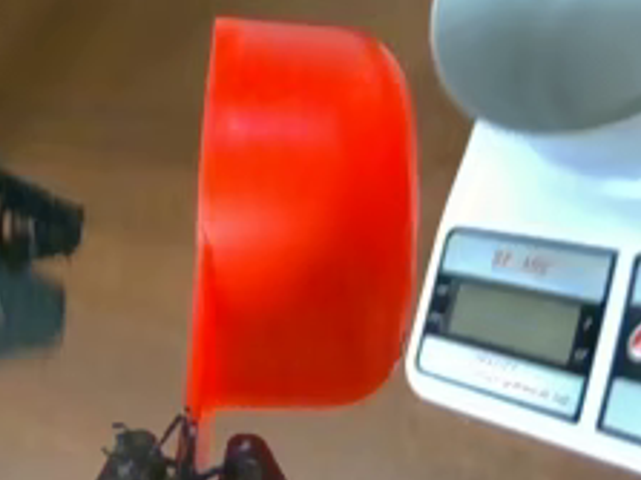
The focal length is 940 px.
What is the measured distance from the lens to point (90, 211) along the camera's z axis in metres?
0.59

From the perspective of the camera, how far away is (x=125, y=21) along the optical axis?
658 mm

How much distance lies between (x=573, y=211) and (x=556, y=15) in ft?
0.23

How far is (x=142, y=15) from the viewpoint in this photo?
0.64 metres

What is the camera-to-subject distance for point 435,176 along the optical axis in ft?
1.32

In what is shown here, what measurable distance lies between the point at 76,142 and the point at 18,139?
9.4 cm

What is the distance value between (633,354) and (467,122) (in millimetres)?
139

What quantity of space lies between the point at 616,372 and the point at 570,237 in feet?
0.15

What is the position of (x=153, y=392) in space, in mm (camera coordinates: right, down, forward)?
(-85, 76, 476)

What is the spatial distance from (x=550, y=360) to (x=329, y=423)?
108 mm

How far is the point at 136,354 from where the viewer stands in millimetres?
497

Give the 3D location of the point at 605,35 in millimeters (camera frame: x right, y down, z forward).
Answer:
(94, -69, 318)

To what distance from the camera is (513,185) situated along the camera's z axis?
0.34m

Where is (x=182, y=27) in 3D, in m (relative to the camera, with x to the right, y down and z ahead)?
(-0.091, -0.140, 0.597)

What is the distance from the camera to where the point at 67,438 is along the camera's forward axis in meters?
0.51

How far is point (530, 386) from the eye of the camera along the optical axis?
0.32m

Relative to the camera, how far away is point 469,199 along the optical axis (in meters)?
0.36
